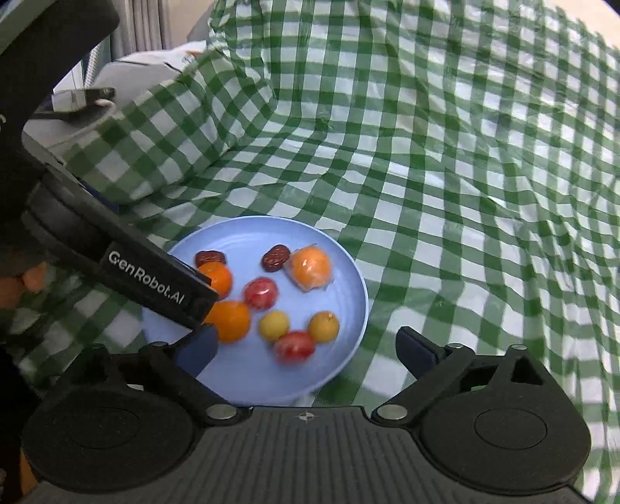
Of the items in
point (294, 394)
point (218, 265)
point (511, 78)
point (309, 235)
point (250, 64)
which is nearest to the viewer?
point (294, 394)

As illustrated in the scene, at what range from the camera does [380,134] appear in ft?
1.544

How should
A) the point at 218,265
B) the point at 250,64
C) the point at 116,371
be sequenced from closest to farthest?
1. the point at 116,371
2. the point at 218,265
3. the point at 250,64

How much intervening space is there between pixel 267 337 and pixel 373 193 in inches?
10.18

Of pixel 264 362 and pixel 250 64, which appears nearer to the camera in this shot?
pixel 264 362

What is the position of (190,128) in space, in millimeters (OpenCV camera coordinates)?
(-175, -194, 376)

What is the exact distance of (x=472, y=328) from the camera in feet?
0.814

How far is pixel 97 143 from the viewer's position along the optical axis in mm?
255

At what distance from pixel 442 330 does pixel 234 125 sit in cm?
44.6

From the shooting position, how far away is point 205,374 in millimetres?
210

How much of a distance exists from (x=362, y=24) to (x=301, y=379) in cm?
58.1

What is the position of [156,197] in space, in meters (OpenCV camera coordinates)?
(-0.200, -0.081, 0.341)

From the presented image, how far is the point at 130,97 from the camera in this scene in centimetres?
29.7

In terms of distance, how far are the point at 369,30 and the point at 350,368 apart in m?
0.557

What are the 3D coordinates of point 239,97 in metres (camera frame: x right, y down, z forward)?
(-0.124, -0.293, 0.455)

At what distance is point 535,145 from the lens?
0.397 metres

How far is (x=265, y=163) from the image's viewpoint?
431 millimetres

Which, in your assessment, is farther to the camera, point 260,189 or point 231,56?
point 231,56

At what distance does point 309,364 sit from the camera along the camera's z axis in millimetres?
219

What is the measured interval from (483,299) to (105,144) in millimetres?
469

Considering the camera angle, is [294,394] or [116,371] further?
[294,394]

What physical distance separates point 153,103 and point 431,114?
452 millimetres

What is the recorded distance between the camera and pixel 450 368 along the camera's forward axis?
0.074 meters
